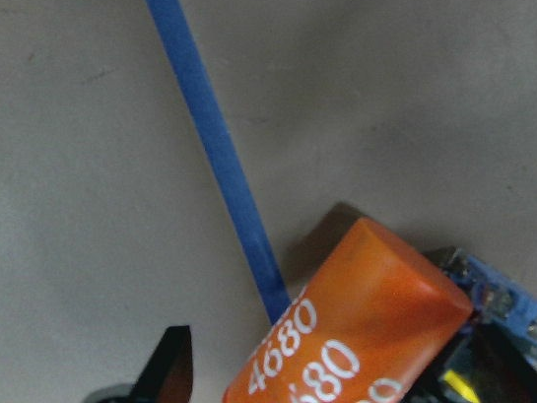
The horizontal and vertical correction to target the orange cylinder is 10 mm to the right and 21 mm up.
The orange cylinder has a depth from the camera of 128 mm.
